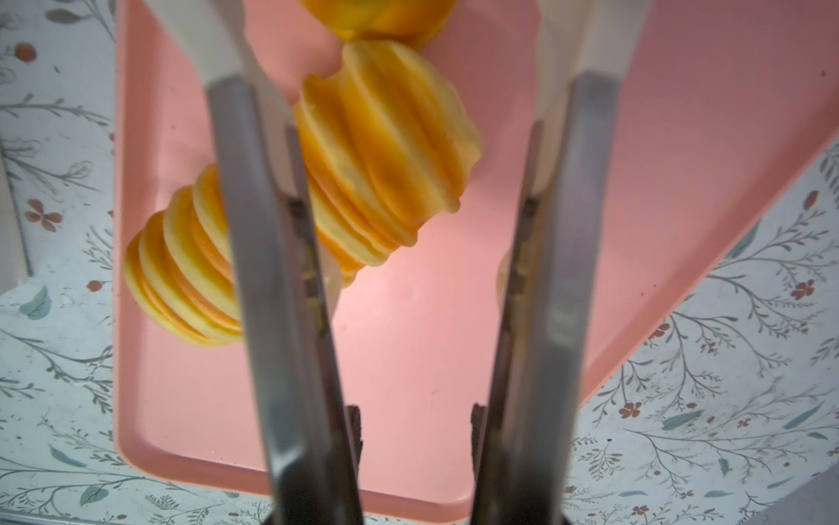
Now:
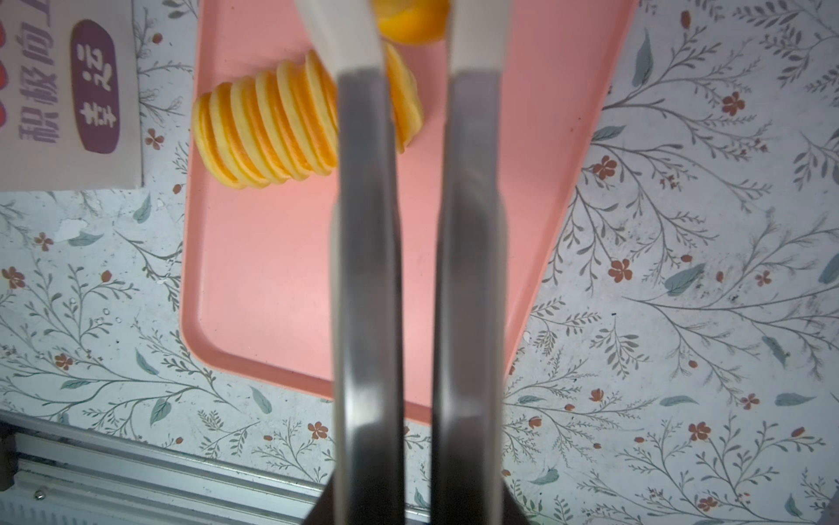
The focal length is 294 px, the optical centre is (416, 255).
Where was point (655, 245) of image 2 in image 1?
[670, 394]
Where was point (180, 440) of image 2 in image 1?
[123, 516]
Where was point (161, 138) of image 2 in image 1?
[57, 216]
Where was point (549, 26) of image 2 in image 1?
[666, 179]
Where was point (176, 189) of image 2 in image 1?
[93, 286]
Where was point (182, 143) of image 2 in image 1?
[97, 229]
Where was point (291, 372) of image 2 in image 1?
[266, 474]
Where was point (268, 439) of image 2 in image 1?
[233, 515]
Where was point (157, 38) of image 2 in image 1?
[27, 53]
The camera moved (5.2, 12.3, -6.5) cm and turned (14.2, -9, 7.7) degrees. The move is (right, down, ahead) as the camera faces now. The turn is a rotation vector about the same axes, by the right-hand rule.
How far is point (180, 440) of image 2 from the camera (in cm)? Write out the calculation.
Match in image 1: (123, 516)
Lens distortion: small, but non-square pixels can throw off triangulation
Estimated depth: about 28.0 cm
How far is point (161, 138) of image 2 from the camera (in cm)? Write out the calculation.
Match in image 1: (57, 216)
Lens distortion: small
Without the rotation = (57, 216) rotated by (-14.2, 9, -7.7) degrees = (152, 329)
Parallax in y = 329 - 138 = 191 px
Pixels from centre = 329 - 255 = 74 px
Depth = (focal length * move down - pixels from centre * move ahead) / parallax = (294 * 12.3 - 74 * (-6.5)) / 191 = (3616.2 - (-481)) / 191 = 4097.2 / 191 = 21.5 cm
